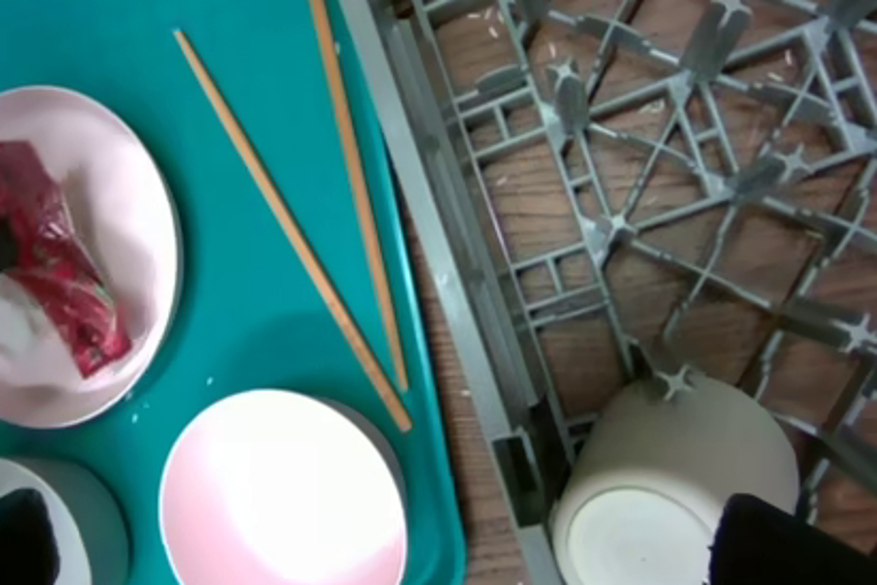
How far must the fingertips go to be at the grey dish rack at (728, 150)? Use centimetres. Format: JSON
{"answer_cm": 24.8}
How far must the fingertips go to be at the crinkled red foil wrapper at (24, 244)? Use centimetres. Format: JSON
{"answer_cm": 30.8}
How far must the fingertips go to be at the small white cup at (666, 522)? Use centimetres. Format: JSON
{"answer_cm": 13.2}
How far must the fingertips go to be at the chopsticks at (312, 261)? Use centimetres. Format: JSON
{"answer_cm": 25.5}
